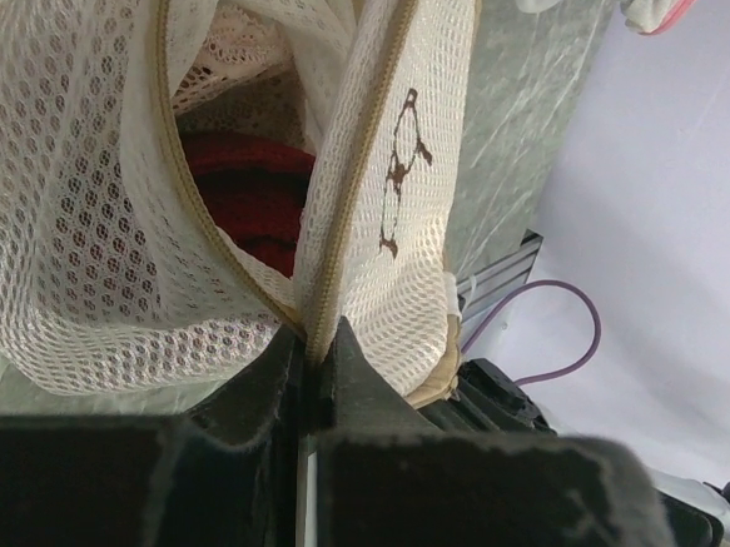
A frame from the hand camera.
Prompt: Side offset from my fingertips to the laundry bag at (114, 74)?
(1) right by 0.05 m
(2) left by 0.05 m
Response: 2

Prompt: How much farther forward along the gripper's axis is the laundry bag at (114, 74) than the fingertips?
(1) 0.03 m
(2) 0.02 m
(3) 0.11 m
(4) 0.06 m
Response: 1

